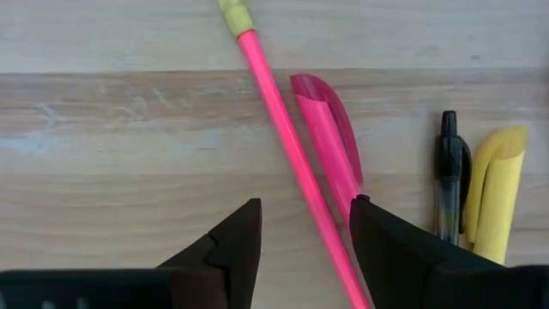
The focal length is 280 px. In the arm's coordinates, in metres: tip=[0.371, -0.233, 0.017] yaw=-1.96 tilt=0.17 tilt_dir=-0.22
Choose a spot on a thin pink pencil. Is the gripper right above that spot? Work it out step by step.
Thin pink pencil: pixel (287, 147)
Where the gripper would land: (299, 190)
Gap right in the image ≈ -0.005 m
Gap up in the image ≈ 0.021 m
Image right, in the arm's axes = (cos(yaw), sin(yaw)) = (cos(-1.96), sin(-1.96)) = (-0.379, -0.925)
Image up, in the arm's axes = (-sin(yaw), cos(yaw)) = (0.925, -0.379)
Move = gap right · image right + gap up · image up = -0.005 · (-0.379, -0.925) + 0.021 · (0.925, -0.379) = (0.021, -0.003) m
Target = tip + move = (0.371, -0.233) + (0.021, -0.003) = (0.392, -0.236) m
Length of the move = √(0.021² + (-0.003)²) = 0.021 m
Lined up (within 0.02 m)? 0.021 ≥ 0.02, so no
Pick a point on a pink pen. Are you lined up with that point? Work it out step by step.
Pink pen: pixel (330, 136)
Where the gripper would land: (299, 190)
Gap right in the image ≈ 0.013 m
Gap up in the image ≈ 0.026 m
Image right, in the arm's axes = (cos(yaw), sin(yaw)) = (cos(-1.96), sin(-1.96)) = (-0.379, -0.925)
Image up, in the arm's axes = (-sin(yaw), cos(yaw)) = (0.925, -0.379)
Move = gap right · image right + gap up · image up = 0.013 · (-0.379, -0.925) + 0.026 · (0.925, -0.379) = (0.019, -0.022) m
Target = tip + move = (0.371, -0.233) + (0.019, -0.022) = (0.390, -0.255) m
Length of the move = √(0.019² + (-0.022)²) = 0.029 m
Lined up (within 0.02 m)? 0.029 ≥ 0.02, so no
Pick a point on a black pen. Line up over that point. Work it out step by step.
Black pen: pixel (450, 185)
Where the gripper would land: (299, 190)
Gap right in the image ≈ 0.069 m
Gap up in the image ≈ 0.003 m
Image right, in the arm's axes = (cos(yaw), sin(yaw)) = (cos(-1.96), sin(-1.96)) = (-0.379, -0.925)
Image up, in the arm's axes = (-sin(yaw), cos(yaw)) = (0.925, -0.379)
Move = gap right · image right + gap up · image up = 0.069 · (-0.379, -0.925) + 0.003 · (0.925, -0.379) = (-0.023, -0.065) m
Target = tip + move = (0.371, -0.233) + (-0.023, -0.065) = (0.348, -0.298) m
Length of the move = √((-0.023)² + (-0.065)²) = 0.069 m
Lined up before the move (within 0.02 m)? 0.069 ≥ 0.02, so no
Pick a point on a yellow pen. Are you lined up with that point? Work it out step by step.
Yellow pen: pixel (497, 197)
Where the gripper would land: (299, 190)
Gap right in the image ≈ 0.087 m
Gap up in the image ≈ -0.001 m
Image right, in the arm's axes = (cos(yaw), sin(yaw)) = (cos(-1.96), sin(-1.96)) = (-0.379, -0.925)
Image up, in the arm's axes = (-sin(yaw), cos(yaw)) = (0.925, -0.379)
Move = gap right · image right + gap up · image up = 0.087 · (-0.379, -0.925) + (-0.001) · (0.925, -0.379) = (-0.034, -0.080) m
Target = tip + move = (0.371, -0.233) + (-0.034, -0.080) = (0.337, -0.313) m
Length of the move = √((-0.034)² + (-0.080)²) = 0.087 m
Lined up (within 0.02 m)? 0.087 ≥ 0.02, so no
